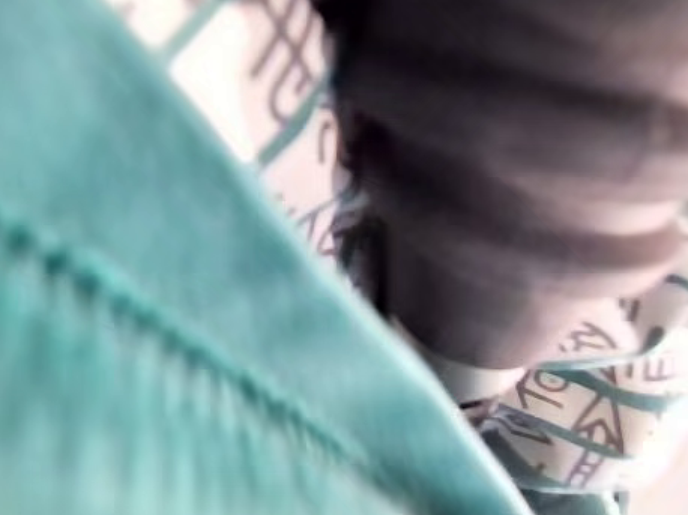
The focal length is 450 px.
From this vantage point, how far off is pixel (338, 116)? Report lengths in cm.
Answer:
6.1 cm
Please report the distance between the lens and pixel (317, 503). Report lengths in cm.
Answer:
5.6 cm
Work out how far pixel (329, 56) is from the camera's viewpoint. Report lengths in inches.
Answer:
2.1 in
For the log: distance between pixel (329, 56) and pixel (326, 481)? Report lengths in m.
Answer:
0.053 m
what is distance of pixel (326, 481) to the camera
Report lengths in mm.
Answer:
59 mm
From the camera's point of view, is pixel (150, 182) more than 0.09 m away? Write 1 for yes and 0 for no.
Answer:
0
